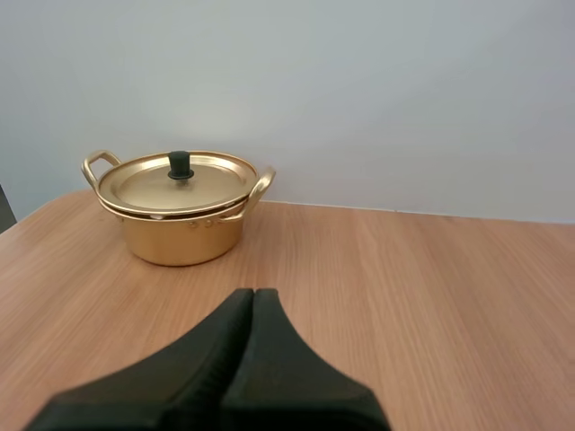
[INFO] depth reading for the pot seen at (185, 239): 33.9 centimeters
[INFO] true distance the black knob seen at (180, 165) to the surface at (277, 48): 18.1 centimeters
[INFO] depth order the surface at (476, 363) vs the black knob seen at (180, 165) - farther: The black knob seen at (180, 165)
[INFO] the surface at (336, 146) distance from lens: 46.5 centimeters
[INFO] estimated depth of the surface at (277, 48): 41.0 centimeters
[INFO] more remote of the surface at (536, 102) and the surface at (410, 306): The surface at (536, 102)
